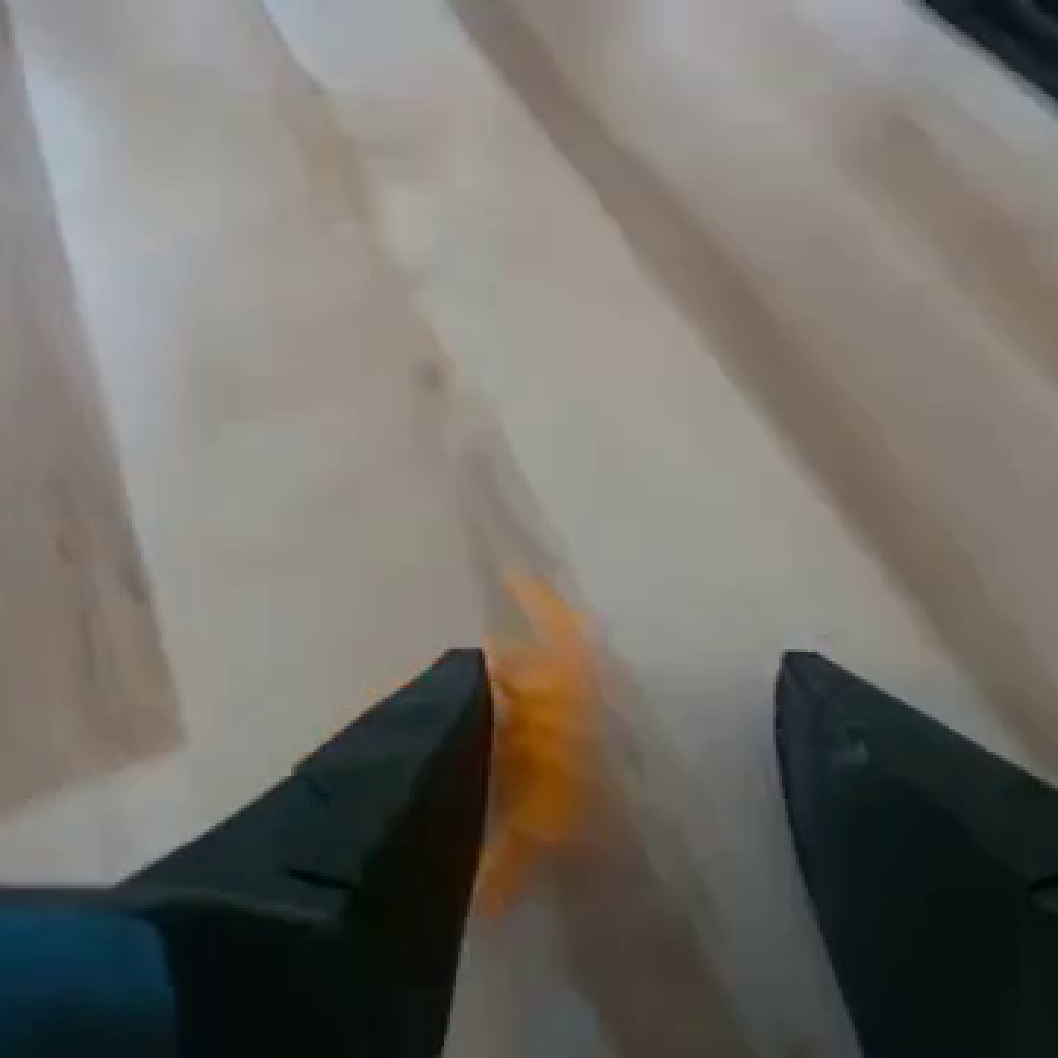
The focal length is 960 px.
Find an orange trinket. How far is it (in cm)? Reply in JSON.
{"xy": [536, 733], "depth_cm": 11.2}
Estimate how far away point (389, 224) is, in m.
0.164
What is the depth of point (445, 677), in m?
0.096
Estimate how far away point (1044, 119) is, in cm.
18.1
